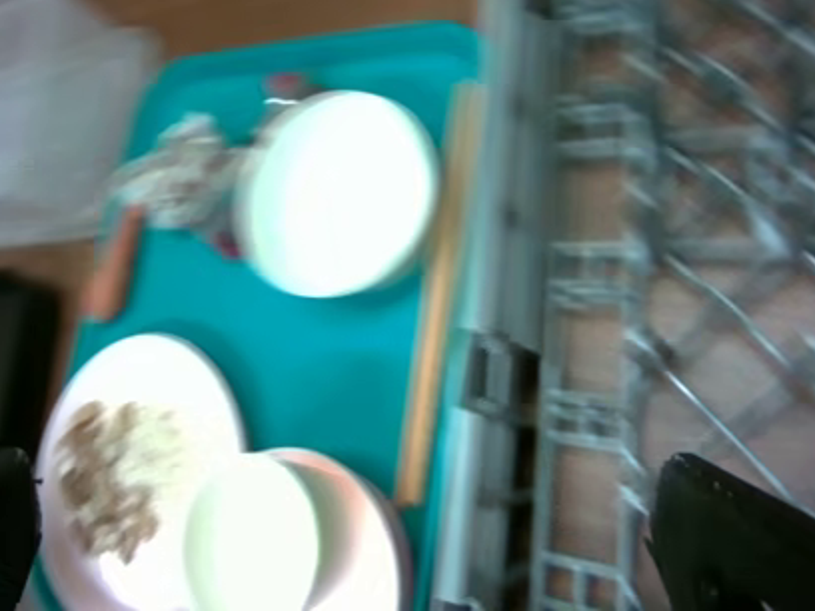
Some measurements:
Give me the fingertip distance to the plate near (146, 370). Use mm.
Approx. 381 mm
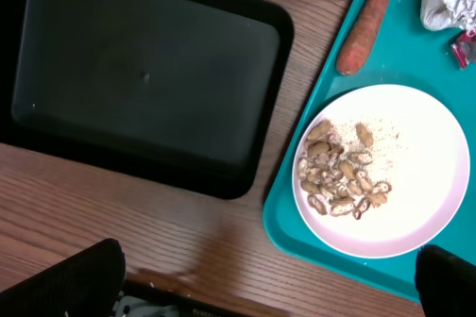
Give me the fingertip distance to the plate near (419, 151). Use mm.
Approx. 284 mm
